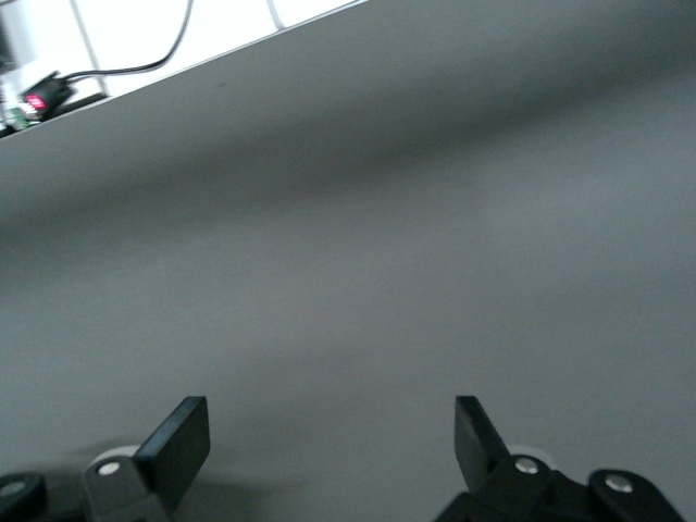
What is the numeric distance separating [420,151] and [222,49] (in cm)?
26.9

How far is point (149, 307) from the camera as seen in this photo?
0.530m

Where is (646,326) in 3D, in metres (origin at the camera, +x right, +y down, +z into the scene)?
(0.343, 0.074, 0.483)

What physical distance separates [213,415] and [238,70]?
1.405ft

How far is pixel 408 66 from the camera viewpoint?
1.591 ft

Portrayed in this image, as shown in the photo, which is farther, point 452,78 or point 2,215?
point 2,215

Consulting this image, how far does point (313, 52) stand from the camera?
1.612 feet

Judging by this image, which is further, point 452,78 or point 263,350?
point 263,350

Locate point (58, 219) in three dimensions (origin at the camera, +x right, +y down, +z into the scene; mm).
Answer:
(-373, -56, 532)

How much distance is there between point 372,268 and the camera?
50.4 centimetres

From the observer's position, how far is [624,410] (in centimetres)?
49.2

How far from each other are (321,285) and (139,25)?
1.279ft

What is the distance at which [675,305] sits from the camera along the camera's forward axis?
18.85 inches

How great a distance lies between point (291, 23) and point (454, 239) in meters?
0.320

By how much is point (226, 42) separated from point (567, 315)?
1.701 ft

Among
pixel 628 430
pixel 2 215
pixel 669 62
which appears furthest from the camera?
pixel 2 215

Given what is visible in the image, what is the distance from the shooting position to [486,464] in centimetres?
11.3

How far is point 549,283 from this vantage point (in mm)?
488

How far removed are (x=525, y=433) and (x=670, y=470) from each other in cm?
17.1

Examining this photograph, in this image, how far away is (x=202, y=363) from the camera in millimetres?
529

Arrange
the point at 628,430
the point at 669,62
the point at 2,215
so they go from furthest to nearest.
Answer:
the point at 2,215 → the point at 628,430 → the point at 669,62

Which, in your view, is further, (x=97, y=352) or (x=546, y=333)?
(x=97, y=352)

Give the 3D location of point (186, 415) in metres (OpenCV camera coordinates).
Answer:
(-0.052, 0.049, 0.133)
